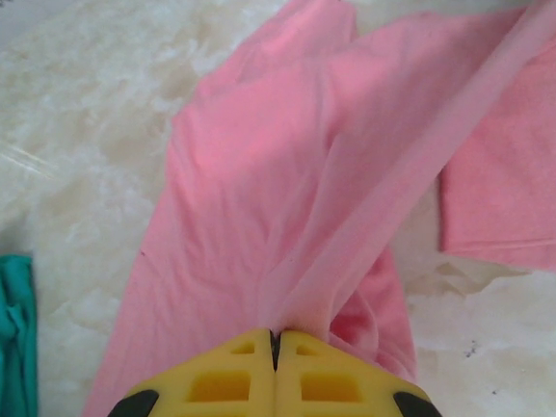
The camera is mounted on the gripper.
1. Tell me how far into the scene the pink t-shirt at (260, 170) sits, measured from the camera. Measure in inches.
10.5 in
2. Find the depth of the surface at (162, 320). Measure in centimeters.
26.1 cm
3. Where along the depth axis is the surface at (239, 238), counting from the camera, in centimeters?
25.9 cm
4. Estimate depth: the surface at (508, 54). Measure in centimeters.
21.3 cm
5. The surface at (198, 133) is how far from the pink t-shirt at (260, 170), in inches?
2.5 in
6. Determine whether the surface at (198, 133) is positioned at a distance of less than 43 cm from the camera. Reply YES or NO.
YES
